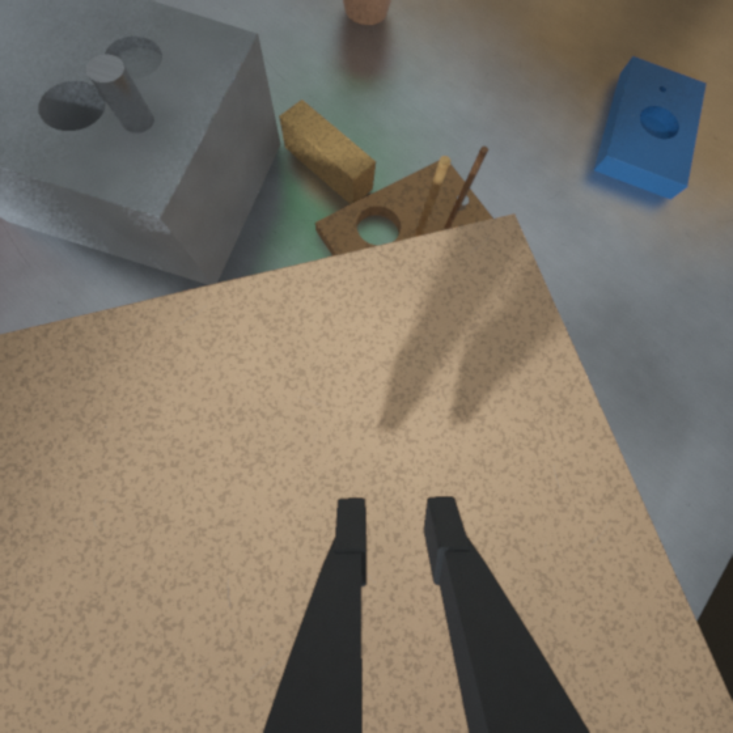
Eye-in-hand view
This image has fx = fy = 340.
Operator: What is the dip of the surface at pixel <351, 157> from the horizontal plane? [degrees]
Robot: roughly 0 deg
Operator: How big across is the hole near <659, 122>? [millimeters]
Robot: roughly 33 mm
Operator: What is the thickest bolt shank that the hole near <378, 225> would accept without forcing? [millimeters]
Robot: roughly 31 mm
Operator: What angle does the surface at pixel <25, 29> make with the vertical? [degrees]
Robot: roughly 90 deg
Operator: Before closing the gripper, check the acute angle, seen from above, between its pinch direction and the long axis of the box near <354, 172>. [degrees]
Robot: roughly 44 deg
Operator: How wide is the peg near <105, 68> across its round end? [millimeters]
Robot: roughly 16 mm
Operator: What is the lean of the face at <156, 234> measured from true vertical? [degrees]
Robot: roughly 0 deg
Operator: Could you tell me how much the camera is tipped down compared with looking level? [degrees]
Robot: roughly 76 deg
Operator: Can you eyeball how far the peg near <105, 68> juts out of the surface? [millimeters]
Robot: roughly 24 mm
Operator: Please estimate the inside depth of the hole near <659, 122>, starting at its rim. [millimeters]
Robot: roughly 9 mm
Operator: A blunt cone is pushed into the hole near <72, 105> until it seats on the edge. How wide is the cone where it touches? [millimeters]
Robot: roughly 31 mm
